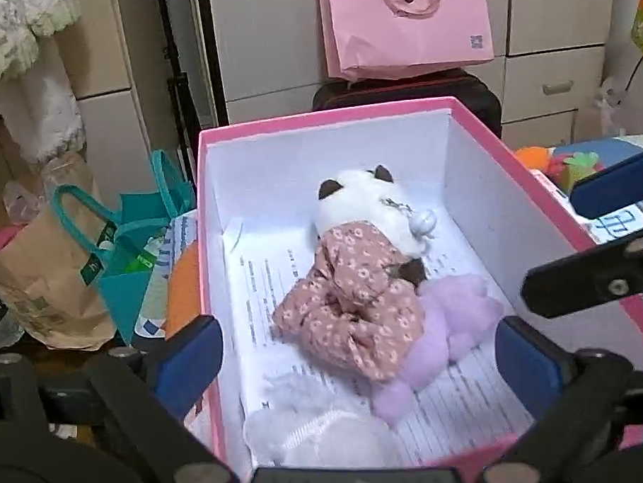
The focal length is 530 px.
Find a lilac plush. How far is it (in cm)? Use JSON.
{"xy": [462, 314], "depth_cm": 32.5}
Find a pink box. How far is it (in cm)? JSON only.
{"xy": [502, 225], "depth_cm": 36.8}
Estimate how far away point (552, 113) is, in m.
1.37
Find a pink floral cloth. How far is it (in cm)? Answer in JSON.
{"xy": [353, 314], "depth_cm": 29.8}
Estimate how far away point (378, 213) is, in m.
0.37
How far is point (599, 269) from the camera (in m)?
0.14
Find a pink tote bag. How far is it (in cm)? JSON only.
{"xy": [404, 8], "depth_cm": 95.4}
